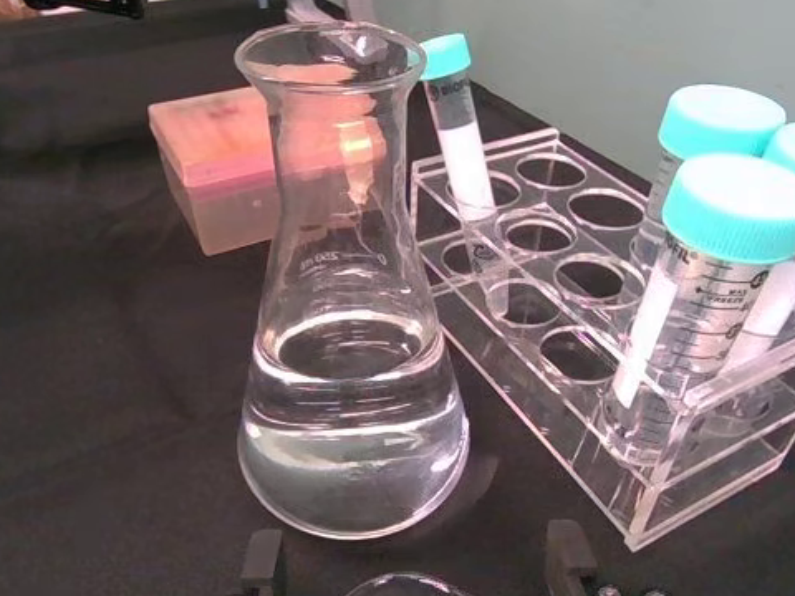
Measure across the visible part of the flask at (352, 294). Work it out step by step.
True size ≈ 15.7 cm
Edges: (350, 23), (354, 538)
Size in pixels = √((354 − 350)² + (538 − 23)²) = 515 px
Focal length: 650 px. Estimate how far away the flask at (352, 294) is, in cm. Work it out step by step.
Depth = focal length × true size ÷ size in pixels = 650 × 15.7 ÷ 515 = 19.8 cm
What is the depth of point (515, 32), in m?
0.832
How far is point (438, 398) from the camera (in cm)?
20.7
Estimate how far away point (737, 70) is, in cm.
59.8
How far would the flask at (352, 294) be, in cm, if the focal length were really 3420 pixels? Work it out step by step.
Depth = focal length × true size ÷ size in pixels = 3420 × 15.7 ÷ 515 = 104.3 cm
